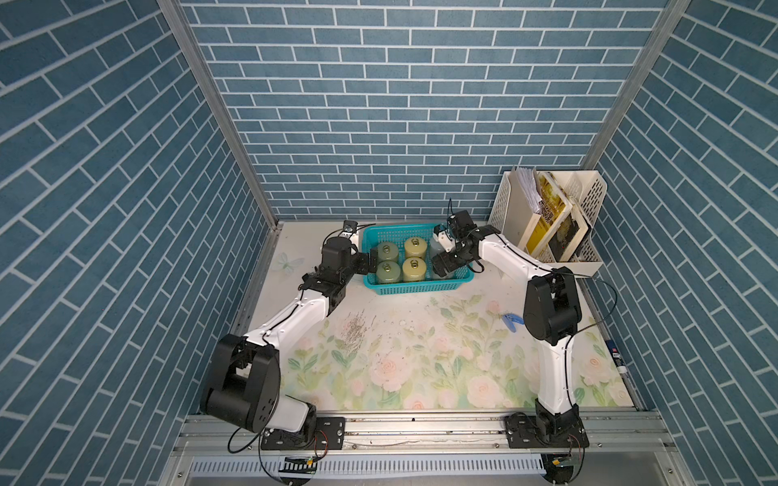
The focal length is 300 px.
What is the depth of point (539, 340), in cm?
58.2
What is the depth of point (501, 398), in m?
0.815
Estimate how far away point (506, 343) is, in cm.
90.9
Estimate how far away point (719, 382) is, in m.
0.632
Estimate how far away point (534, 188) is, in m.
0.900
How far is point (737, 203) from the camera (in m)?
0.596
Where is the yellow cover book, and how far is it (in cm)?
(555, 204), 94.6 cm
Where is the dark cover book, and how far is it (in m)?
(573, 227), 0.954 m
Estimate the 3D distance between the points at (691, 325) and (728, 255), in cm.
18.5
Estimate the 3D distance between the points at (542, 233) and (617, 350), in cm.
42.7
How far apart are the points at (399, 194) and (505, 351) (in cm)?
67.1
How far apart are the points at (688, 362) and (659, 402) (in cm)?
15.8
